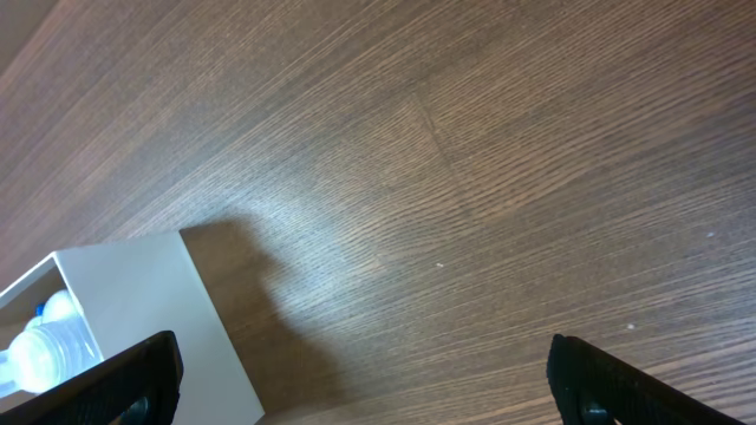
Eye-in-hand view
Q1. Left/right offset of the box at (132, 281) with respect to the end effector?
(A) 18.7 cm right
(B) 18.7 cm left
A1. B

Q2. Need depth of the box at (132, 281) from the camera.
(A) 29.3 cm
(B) 89.4 cm
(C) 51.2 cm
(D) 156.3 cm
A2. A

